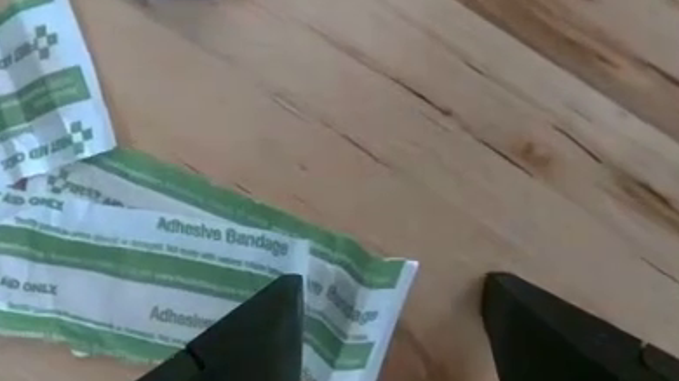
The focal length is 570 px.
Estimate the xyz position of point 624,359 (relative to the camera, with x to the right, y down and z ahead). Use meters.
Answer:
(0.035, 0.021, 0.069)

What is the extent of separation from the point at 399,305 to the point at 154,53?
0.053 m

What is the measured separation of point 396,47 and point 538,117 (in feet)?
0.070

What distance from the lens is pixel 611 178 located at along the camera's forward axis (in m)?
0.075

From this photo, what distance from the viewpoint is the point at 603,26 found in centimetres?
7.1

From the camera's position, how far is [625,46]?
0.233ft

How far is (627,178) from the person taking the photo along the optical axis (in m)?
0.075

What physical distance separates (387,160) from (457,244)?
16 mm

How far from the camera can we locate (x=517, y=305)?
79 mm

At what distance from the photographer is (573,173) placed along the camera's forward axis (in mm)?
76

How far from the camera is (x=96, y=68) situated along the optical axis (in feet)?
0.280

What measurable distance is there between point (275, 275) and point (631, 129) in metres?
0.055

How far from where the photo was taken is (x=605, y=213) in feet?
0.252

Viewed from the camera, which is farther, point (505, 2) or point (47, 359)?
point (47, 359)

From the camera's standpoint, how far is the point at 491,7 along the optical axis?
0.073 metres

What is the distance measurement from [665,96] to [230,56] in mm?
59

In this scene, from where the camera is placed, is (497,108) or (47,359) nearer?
(497,108)

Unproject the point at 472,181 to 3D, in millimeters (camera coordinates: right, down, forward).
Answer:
(19, -1, 79)

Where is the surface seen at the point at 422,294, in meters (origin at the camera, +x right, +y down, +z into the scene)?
(0.013, 0.016, 0.085)
